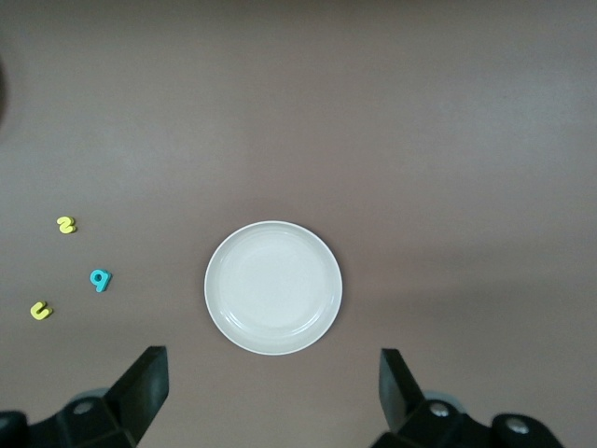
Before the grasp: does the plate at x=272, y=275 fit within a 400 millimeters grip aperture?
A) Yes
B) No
A
